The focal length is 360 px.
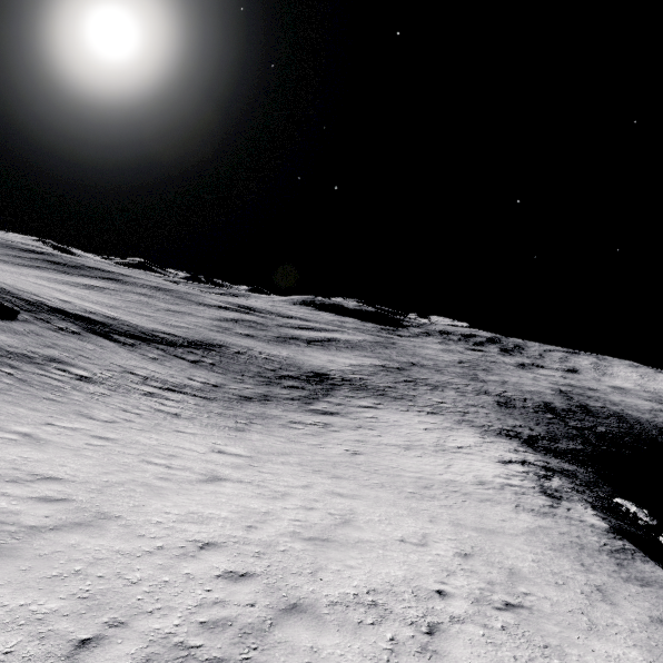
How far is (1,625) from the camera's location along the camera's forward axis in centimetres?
381

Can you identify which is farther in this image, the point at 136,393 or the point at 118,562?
the point at 136,393

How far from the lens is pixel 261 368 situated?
37672 mm

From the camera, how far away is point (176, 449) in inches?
493

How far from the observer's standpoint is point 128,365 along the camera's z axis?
25246 millimetres

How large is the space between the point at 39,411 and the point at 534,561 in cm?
1642

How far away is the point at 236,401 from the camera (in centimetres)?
2525

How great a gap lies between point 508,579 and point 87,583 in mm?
8336

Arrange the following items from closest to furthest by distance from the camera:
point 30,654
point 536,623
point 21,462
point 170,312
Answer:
point 30,654 < point 536,623 < point 21,462 < point 170,312

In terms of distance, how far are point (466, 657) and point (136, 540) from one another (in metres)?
5.65

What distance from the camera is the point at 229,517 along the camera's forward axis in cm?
810

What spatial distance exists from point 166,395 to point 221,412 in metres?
3.60

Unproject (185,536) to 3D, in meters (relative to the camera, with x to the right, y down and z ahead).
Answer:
(-2.81, 3.98, 6.73)

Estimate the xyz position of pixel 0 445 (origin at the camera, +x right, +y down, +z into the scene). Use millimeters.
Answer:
(-8230, 2881, 8768)

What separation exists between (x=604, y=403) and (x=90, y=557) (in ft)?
237

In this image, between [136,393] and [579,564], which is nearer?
[579,564]

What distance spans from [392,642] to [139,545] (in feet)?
14.4

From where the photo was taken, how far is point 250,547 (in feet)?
22.5

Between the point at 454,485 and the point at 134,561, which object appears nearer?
the point at 134,561

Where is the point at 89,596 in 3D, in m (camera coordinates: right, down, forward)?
(-3.18, 3.51, 4.57)

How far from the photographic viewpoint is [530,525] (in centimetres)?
1219

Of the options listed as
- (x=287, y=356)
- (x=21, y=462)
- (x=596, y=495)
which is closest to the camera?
(x=21, y=462)

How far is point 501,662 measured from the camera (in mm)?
5085
